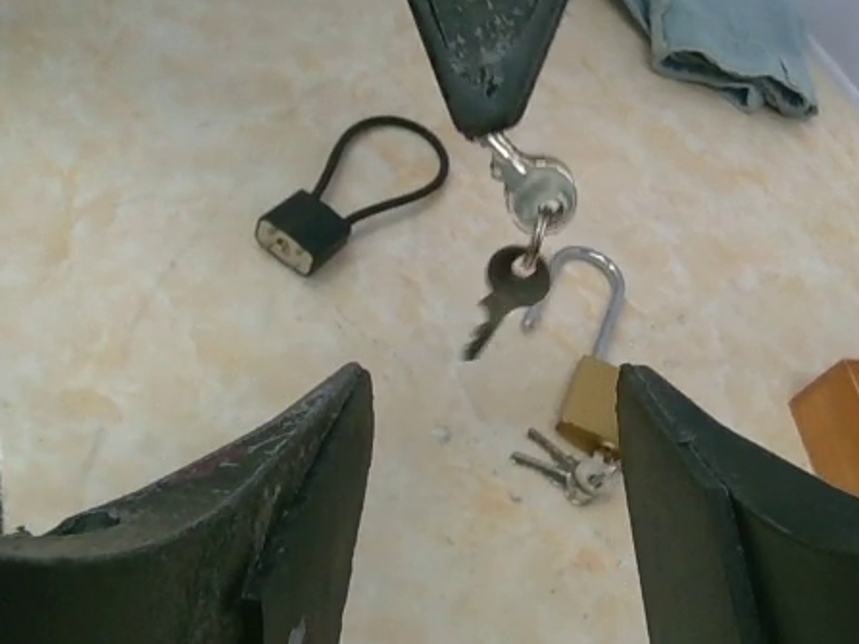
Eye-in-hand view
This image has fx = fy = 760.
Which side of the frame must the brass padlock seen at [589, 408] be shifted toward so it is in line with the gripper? left
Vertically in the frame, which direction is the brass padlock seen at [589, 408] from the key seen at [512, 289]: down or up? down
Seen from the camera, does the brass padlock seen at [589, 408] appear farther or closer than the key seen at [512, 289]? farther
